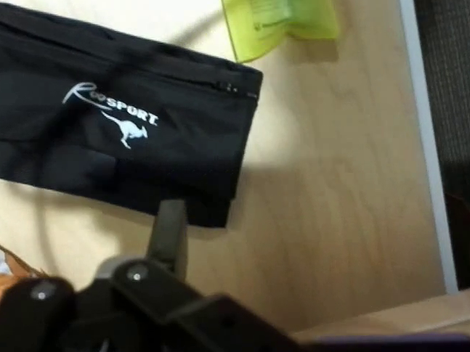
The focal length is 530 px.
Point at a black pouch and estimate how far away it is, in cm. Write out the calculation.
Position in the image: (105, 115)
Edges: (81, 194), (120, 33)
Apparent size = √((120 − 81)² + (194 − 33)²) = 166 px
True size ≈ 10.0 cm
Depth = focal length × true size ÷ apparent size = 530 × 10.0 ÷ 166 = 31.9 cm
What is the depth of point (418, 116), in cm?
32.6
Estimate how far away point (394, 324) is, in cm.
28.6
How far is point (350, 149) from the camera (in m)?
0.33
